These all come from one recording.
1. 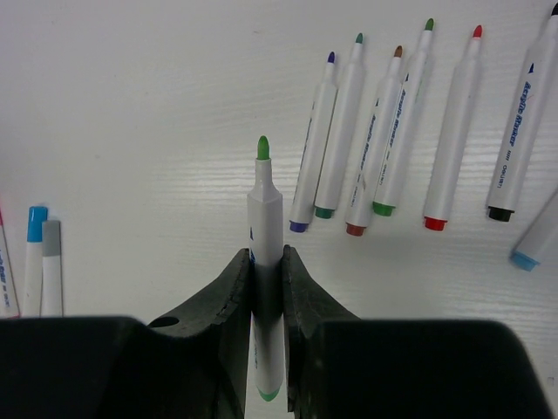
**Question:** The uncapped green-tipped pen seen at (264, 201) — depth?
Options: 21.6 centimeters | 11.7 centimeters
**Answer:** 11.7 centimeters

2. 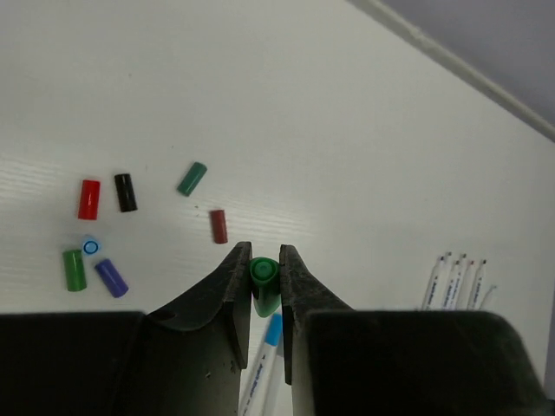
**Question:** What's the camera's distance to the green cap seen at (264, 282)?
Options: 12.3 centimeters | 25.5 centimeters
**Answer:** 12.3 centimeters

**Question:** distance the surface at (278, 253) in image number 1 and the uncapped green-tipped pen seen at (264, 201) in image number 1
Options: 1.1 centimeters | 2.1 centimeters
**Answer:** 2.1 centimeters

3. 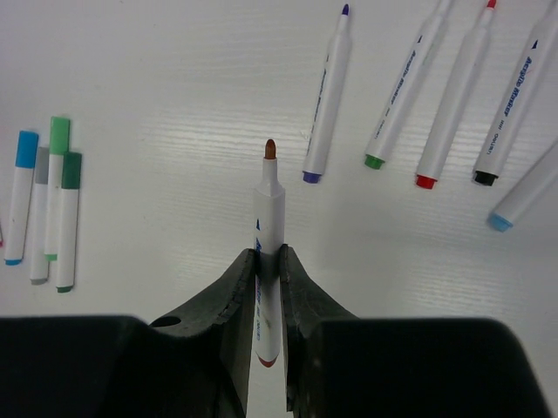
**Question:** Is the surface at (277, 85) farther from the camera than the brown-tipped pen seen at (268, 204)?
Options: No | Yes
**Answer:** Yes

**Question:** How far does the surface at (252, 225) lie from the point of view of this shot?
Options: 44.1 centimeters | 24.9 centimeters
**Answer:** 24.9 centimeters

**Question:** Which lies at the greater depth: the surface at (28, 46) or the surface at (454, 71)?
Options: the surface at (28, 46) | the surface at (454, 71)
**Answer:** the surface at (28, 46)

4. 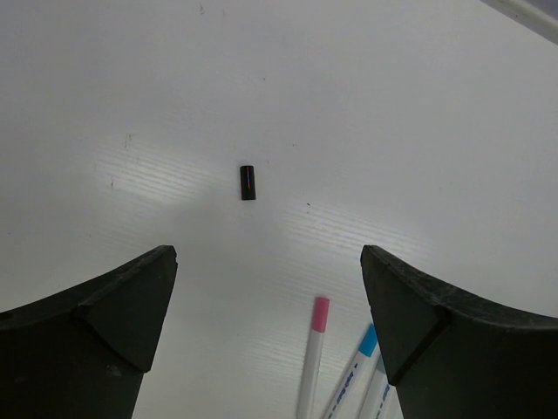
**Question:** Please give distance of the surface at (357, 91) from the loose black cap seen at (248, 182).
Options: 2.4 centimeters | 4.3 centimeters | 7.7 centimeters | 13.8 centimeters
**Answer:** 13.8 centimeters

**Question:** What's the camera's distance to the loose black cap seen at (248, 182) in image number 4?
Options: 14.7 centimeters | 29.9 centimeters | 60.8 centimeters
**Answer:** 29.9 centimeters

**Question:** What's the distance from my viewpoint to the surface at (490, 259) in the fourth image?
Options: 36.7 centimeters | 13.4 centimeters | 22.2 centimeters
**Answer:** 36.7 centimeters

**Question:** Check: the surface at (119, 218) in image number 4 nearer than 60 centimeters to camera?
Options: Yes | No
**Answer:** Yes

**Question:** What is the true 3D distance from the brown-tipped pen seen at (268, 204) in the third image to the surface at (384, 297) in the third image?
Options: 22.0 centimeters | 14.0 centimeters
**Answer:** 14.0 centimeters

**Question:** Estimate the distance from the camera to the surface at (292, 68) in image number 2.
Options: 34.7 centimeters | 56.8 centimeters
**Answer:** 34.7 centimeters

